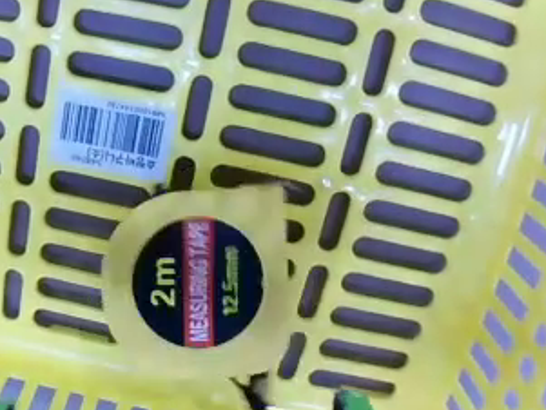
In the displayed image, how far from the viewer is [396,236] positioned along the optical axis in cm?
22.6

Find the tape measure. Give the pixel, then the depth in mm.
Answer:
(198, 280), 203 mm

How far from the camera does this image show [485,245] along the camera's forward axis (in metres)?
0.226

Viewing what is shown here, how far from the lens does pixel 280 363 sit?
0.244 meters

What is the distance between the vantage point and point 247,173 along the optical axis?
217 mm

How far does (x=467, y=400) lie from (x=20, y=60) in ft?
0.629

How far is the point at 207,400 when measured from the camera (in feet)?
0.800

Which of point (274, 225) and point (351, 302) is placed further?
point (351, 302)

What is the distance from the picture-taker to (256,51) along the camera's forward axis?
0.206m

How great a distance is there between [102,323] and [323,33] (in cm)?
13.1

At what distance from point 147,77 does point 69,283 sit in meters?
0.082

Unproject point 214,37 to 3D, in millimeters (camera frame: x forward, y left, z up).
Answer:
(204, 17, 53)

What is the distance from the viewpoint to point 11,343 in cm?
23.4

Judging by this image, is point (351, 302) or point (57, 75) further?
point (351, 302)

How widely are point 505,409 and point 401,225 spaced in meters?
0.072

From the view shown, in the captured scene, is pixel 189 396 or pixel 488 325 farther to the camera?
pixel 189 396

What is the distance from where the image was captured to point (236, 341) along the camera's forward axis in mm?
209

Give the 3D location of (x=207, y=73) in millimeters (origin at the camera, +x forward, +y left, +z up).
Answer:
(205, 20, 42)
